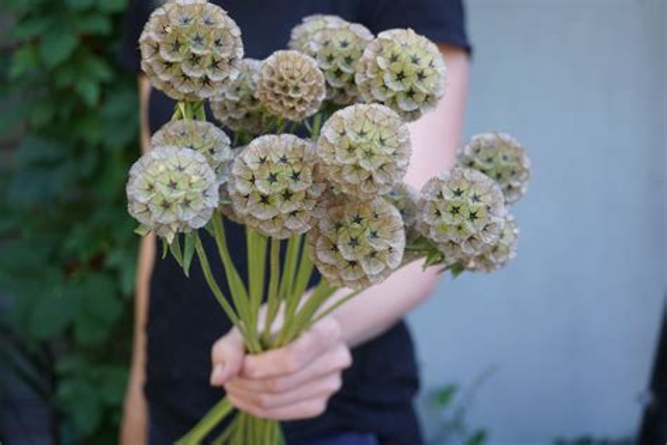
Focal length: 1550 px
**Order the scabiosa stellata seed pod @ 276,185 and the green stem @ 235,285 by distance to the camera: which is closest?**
the scabiosa stellata seed pod

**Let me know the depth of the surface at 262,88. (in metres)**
around 0.975 metres

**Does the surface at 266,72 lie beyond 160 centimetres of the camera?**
no

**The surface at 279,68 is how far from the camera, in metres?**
around 0.966 metres

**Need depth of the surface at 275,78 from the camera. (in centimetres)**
around 96.8 centimetres

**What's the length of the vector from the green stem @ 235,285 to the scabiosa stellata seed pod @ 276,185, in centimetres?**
around 15.7 centimetres

